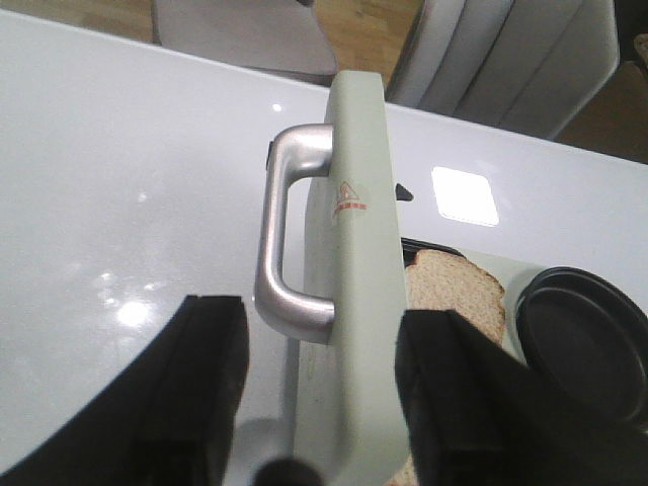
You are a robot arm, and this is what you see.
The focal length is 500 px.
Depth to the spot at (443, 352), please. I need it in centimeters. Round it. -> approximately 10 cm
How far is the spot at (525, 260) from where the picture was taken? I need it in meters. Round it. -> approximately 0.63 m
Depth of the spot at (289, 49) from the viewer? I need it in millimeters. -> approximately 1288 mm
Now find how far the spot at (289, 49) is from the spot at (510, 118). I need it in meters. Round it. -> approximately 0.60 m
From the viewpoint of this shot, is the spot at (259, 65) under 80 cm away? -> no
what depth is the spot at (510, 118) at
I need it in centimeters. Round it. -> approximately 127 cm
